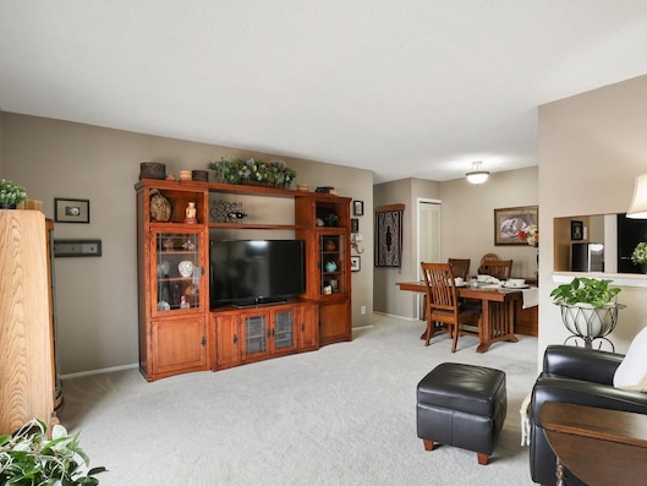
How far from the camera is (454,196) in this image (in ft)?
24.1

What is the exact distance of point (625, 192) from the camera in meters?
3.00

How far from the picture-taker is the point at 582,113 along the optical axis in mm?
3234

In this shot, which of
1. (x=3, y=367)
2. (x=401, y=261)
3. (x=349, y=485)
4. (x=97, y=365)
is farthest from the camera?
(x=401, y=261)

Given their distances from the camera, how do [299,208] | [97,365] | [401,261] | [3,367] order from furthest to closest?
[401,261] → [299,208] → [97,365] → [3,367]

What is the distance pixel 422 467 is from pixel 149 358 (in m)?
2.81

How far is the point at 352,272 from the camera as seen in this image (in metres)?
6.34

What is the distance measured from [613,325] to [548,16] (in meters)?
2.21

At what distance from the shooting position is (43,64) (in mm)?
2852

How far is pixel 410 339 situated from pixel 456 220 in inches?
112

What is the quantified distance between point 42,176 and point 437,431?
4.13 m

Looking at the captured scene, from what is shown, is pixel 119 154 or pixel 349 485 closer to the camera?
pixel 349 485

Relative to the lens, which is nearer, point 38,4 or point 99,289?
point 38,4

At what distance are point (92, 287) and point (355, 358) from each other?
2881 millimetres

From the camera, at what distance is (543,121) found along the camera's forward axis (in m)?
3.49

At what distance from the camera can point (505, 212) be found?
21.4 ft

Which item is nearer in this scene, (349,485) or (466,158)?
(349,485)

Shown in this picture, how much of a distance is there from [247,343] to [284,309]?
578mm

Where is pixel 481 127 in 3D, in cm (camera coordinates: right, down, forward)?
(166, -120, 418)

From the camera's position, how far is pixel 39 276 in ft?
9.40

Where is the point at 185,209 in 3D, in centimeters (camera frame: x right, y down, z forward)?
(-147, -35, 439)

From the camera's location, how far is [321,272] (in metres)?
5.18

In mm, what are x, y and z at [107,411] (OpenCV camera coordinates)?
(-1695, 1331, 3187)
